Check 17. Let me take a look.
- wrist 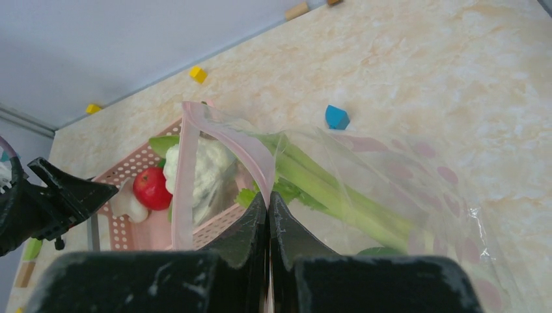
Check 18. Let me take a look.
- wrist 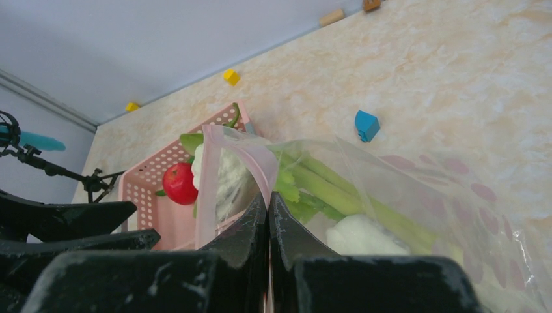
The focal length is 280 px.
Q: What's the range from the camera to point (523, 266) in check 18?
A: 0.288 m.
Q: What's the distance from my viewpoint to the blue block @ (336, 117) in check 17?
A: 0.420 m.
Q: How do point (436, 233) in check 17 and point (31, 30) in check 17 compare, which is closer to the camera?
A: Point (436, 233) in check 17.
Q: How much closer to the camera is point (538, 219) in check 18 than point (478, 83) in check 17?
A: 0.085 m.
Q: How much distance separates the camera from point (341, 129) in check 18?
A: 0.463 m.
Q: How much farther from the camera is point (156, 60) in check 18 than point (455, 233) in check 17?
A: 0.384 m.
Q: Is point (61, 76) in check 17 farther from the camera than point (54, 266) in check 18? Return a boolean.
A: True
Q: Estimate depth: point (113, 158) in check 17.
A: 0.661 m.
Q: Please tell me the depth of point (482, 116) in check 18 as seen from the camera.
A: 0.369 m.
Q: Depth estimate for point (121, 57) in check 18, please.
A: 0.697 m.
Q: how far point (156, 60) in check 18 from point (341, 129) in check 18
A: 0.519 m.
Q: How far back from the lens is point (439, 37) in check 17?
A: 0.435 m.
